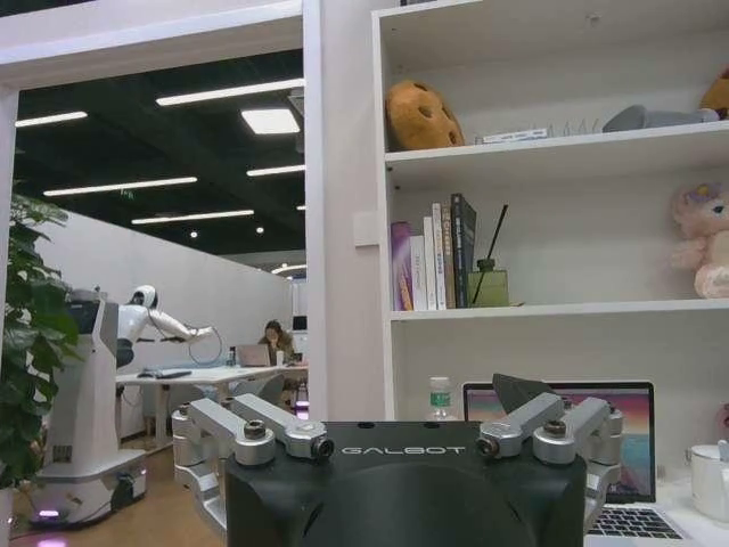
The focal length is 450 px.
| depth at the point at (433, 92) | 40.8 in |
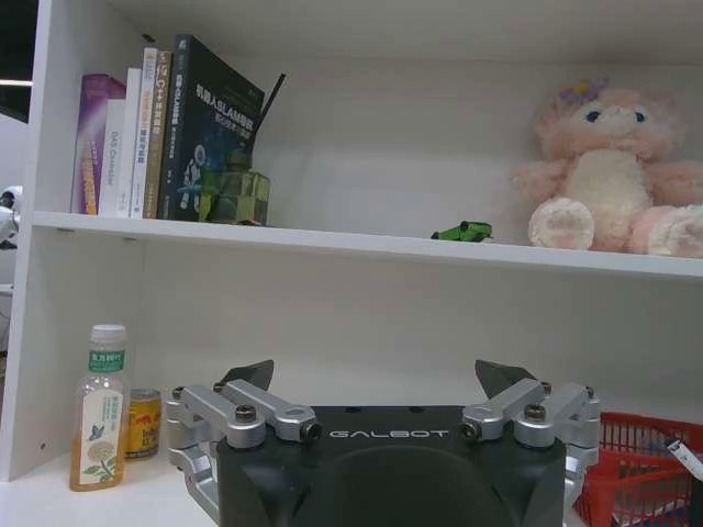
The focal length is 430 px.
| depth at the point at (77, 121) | 23.7 in |
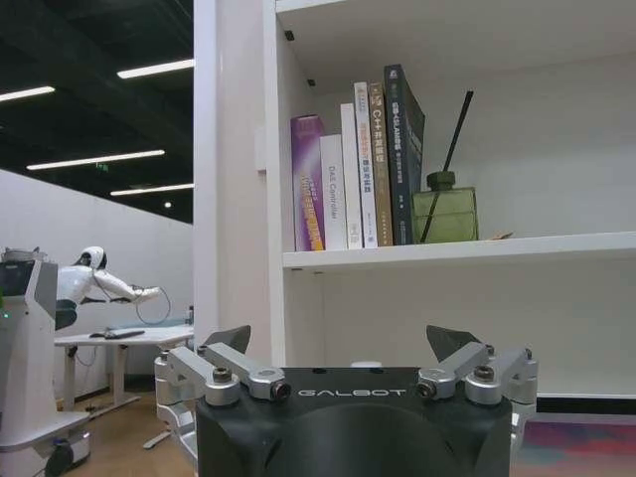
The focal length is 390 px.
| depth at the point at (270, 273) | 19.3 in |
